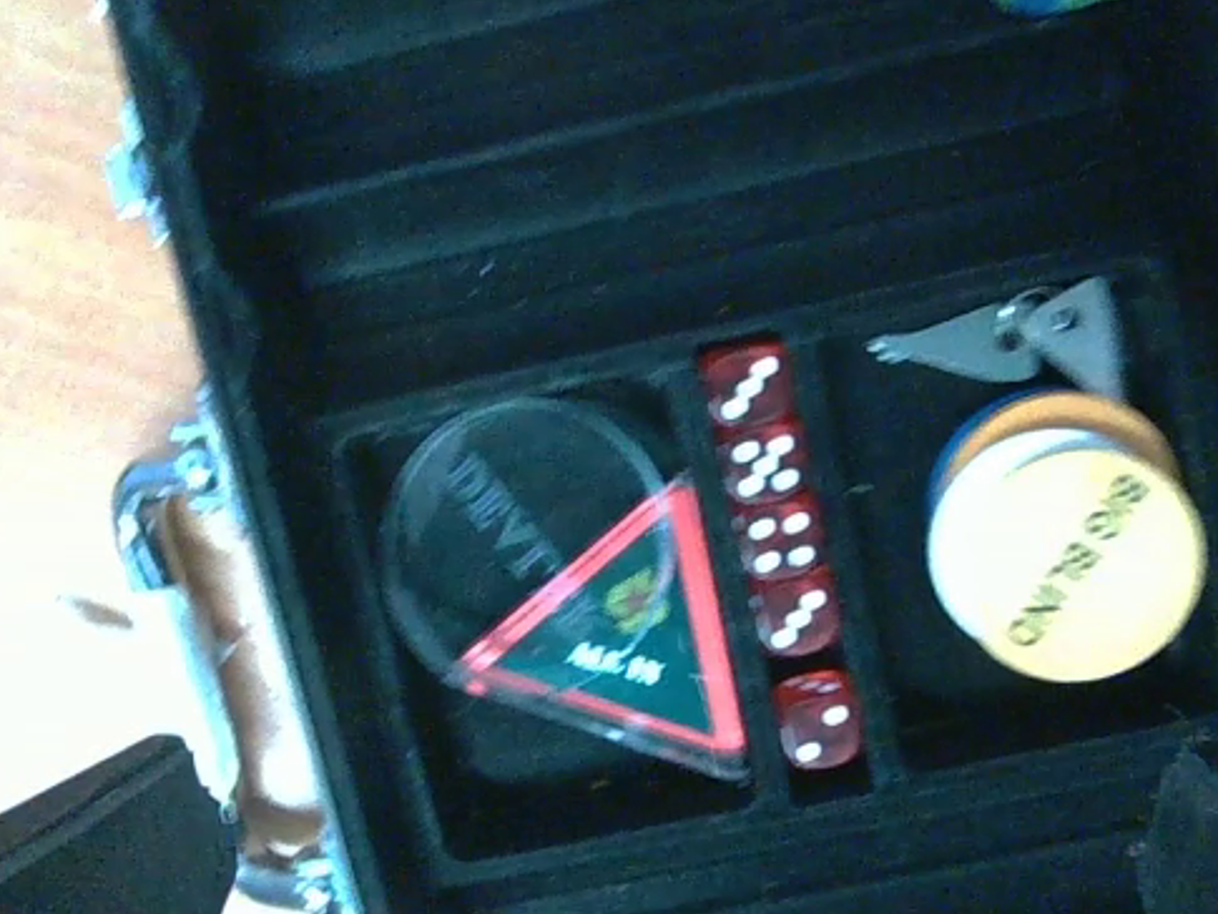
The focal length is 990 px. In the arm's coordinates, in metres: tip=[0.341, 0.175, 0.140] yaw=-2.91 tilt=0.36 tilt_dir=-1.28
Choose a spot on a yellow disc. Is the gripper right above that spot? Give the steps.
Yellow disc: pixel (1050, 546)
Where the gripper would land: (697, 552)
Error right in the picture: about 0.071 m
Error up in the picture: about 0.004 m
Picture right, in the arm's axes = (cos(yaw), sin(yaw)) = (cos(-2.91), sin(-2.91)) = (-0.973, -0.230)
Picture up, in the arm's axes = (-sin(yaw), cos(yaw)) = (0.230, -0.973)
Move = error right * picture right + error up * picture up = 0.071 * (-0.973, -0.230) + 0.004 * (0.230, -0.973) = (-0.068, -0.020) m
Goal = tip + move = (0.341, 0.175) + (-0.068, -0.020) = (0.273, 0.155) m
Distance to move = sqrt((-0.068)^2 + (-0.020)^2) = 0.071 m
Lined up (within 0.02 m)? 0.071 >= 0.02, so no
